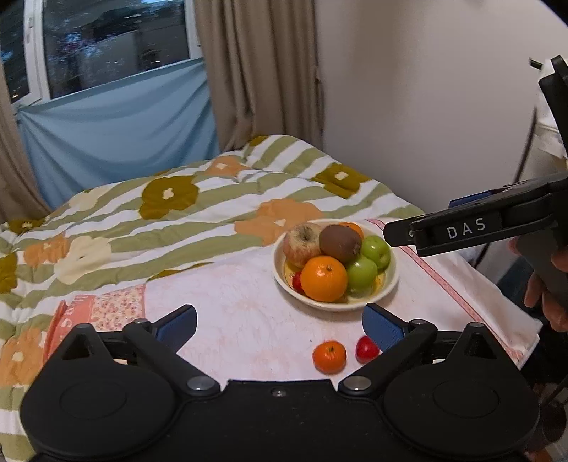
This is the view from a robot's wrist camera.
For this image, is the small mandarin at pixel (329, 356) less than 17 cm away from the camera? Nope.
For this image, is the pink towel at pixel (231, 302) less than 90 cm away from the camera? Yep.
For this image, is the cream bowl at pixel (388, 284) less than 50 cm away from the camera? Yep.
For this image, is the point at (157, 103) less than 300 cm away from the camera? Yep.
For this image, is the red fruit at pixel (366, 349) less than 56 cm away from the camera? Yep.
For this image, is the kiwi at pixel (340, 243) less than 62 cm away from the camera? Yep.
